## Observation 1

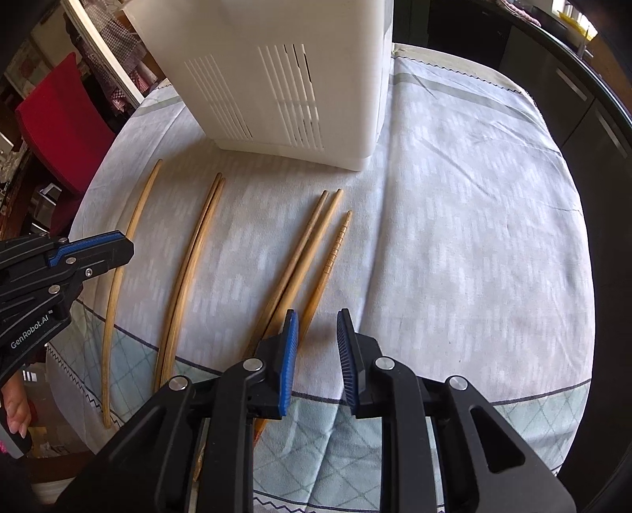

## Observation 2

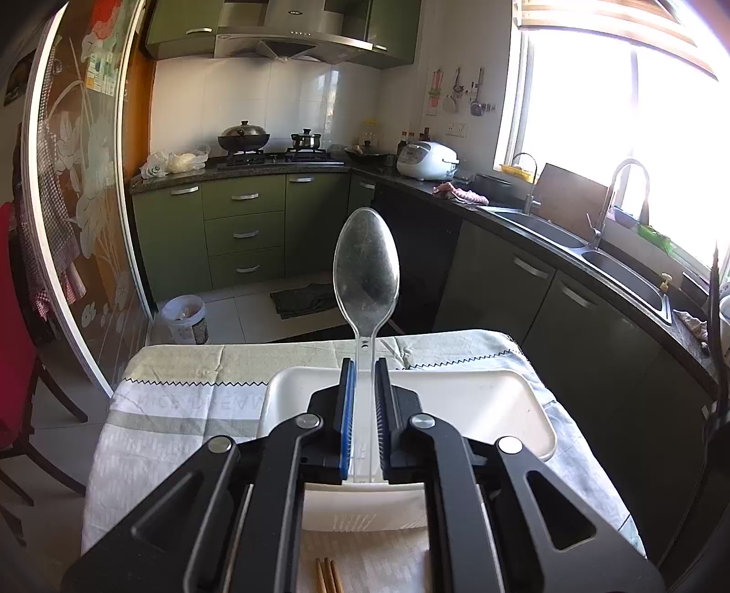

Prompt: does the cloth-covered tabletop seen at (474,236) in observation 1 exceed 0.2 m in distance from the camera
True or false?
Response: False

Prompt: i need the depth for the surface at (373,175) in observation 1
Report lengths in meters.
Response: 0.157 m or so.

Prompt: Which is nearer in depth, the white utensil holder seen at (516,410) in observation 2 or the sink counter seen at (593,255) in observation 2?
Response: Going with the white utensil holder.

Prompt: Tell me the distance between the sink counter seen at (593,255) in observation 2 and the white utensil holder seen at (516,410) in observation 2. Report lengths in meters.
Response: Approximately 1.041 m.

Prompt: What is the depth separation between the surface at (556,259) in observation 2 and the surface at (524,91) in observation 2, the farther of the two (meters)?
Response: Estimated 0.412 m.

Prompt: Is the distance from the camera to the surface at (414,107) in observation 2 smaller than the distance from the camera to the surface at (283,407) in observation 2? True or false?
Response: False

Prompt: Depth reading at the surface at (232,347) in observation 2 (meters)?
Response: Around 0.352 m.

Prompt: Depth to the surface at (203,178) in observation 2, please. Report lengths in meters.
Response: Estimated at 1.173 m.

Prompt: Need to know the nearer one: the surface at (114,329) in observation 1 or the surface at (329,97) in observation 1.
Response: It's the surface at (329,97) in observation 1.

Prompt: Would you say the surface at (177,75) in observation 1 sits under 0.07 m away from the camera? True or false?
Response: False

